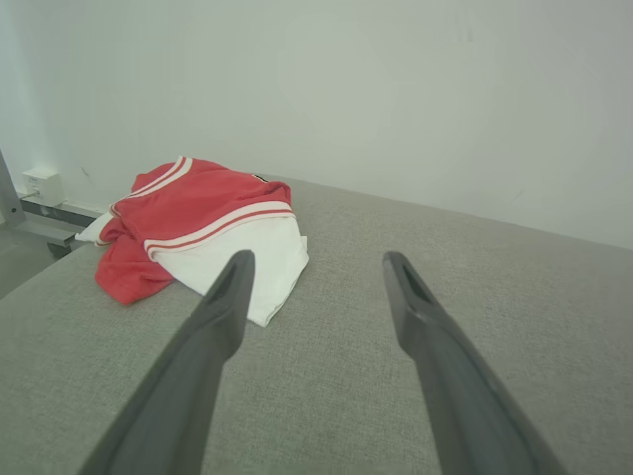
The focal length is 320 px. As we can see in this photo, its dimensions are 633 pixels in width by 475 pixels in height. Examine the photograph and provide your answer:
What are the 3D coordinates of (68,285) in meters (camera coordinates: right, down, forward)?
(-0.220, 0.042, 0.273)

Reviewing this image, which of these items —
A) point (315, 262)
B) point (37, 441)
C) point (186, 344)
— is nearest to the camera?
point (186, 344)

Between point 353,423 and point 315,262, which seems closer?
point 353,423

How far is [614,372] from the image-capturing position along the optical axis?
0.24 m

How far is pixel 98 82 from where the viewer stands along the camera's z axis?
73.2 cm

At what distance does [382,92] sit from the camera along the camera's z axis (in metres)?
0.62

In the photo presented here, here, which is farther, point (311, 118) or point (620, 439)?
point (311, 118)

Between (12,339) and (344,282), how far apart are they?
0.871 ft

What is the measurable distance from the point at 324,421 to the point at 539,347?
185 millimetres

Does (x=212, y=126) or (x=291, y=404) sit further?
(x=212, y=126)

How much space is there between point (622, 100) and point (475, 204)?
28.6 cm

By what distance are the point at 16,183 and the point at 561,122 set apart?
1.33 meters

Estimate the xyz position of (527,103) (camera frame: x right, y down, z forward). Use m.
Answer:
(0.378, -0.240, 0.580)

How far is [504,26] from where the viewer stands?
0.54 m

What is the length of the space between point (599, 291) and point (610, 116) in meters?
0.41

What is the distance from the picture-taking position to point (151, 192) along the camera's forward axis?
31.7cm

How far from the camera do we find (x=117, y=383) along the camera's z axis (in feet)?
0.65

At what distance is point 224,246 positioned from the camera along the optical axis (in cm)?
30.3

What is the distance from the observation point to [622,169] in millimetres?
587

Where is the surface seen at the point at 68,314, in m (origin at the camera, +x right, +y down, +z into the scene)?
(-0.198, 0.061, 0.244)

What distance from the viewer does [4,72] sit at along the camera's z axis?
77.2cm

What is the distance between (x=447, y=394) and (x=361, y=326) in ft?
0.63

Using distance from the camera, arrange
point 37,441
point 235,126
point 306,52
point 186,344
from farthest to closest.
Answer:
1. point 235,126
2. point 306,52
3. point 37,441
4. point 186,344
